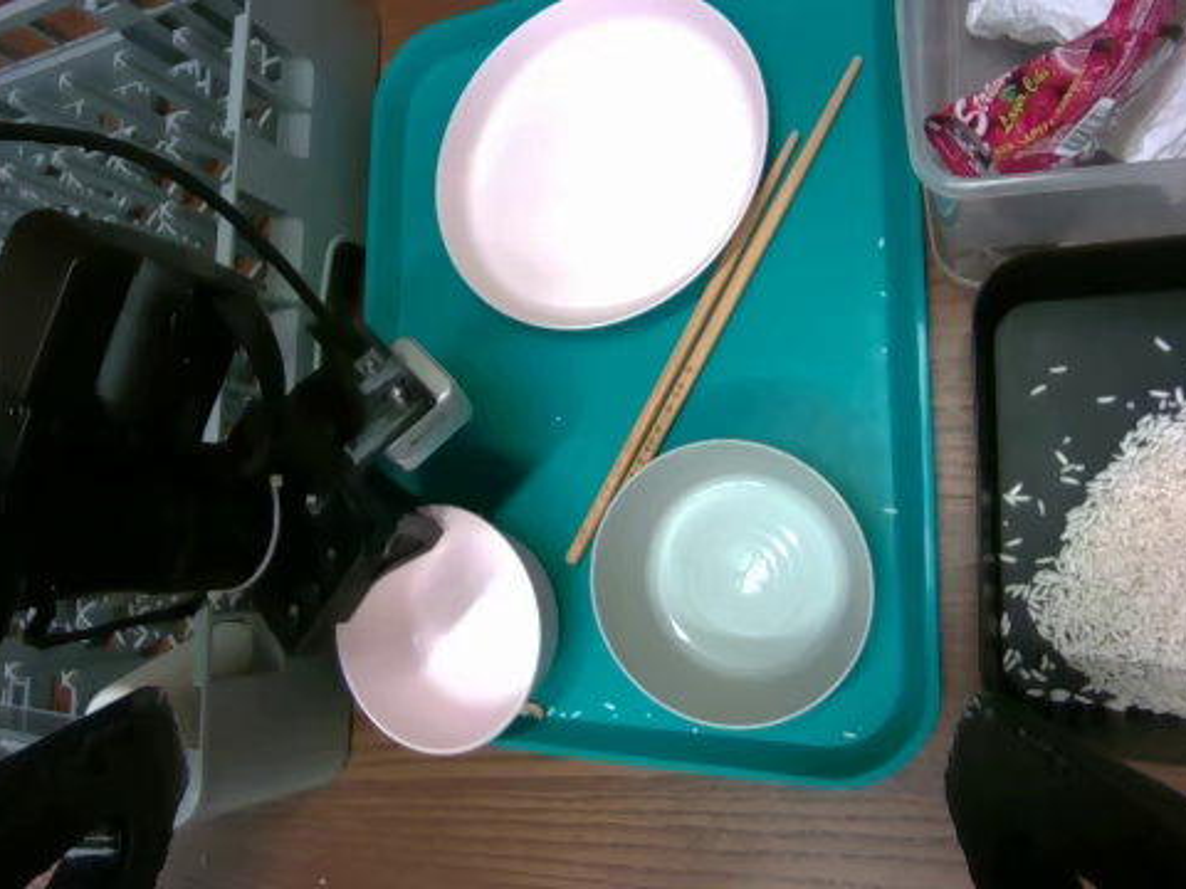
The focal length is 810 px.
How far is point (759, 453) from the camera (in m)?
0.352
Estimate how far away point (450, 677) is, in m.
0.430
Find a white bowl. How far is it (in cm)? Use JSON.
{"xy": [730, 564], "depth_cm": 37.8}
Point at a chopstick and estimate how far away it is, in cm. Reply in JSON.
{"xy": [675, 383], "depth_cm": 40.2}
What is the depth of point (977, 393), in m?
0.336
